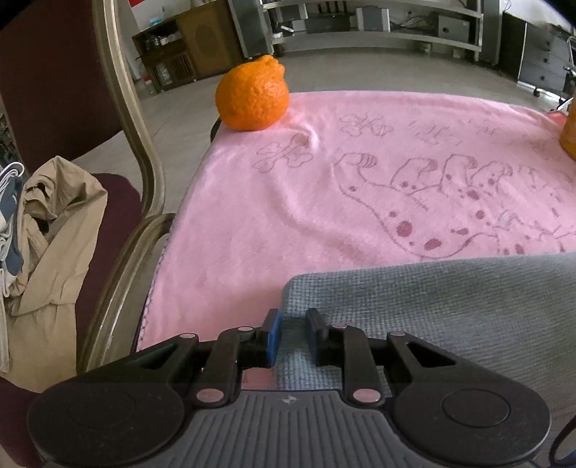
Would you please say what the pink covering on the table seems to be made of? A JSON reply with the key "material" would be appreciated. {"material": "fabric"}
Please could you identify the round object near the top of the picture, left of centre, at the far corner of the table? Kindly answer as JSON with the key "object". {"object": "orange citrus fruit"}
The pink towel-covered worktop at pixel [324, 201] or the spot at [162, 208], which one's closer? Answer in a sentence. I'd say the pink towel-covered worktop at pixel [324, 201].
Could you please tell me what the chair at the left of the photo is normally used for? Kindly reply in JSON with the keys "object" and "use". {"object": "chair", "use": "sitting on"}
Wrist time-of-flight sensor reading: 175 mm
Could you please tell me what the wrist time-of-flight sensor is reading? The wrist time-of-flight sensor reads 175 mm.
